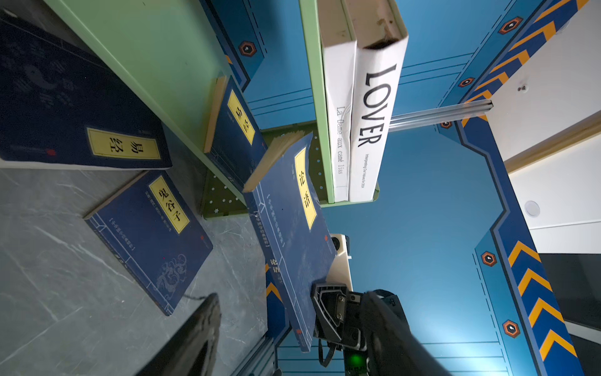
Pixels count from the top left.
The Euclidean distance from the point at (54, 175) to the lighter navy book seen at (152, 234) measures 130 millimetres.
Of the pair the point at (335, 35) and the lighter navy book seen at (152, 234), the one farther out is the lighter navy book seen at (152, 234).
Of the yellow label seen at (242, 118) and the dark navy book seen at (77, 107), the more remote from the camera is the yellow label.
